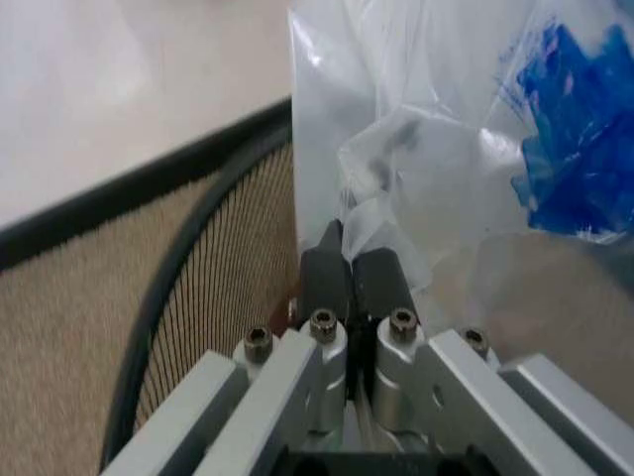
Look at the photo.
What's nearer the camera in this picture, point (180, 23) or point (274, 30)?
point (180, 23)

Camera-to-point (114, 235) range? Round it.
approximately 43 centimetres

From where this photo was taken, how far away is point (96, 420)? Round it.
approximately 35 centimetres

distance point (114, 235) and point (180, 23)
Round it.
approximately 24 centimetres

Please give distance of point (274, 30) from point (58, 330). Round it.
approximately 37 centimetres

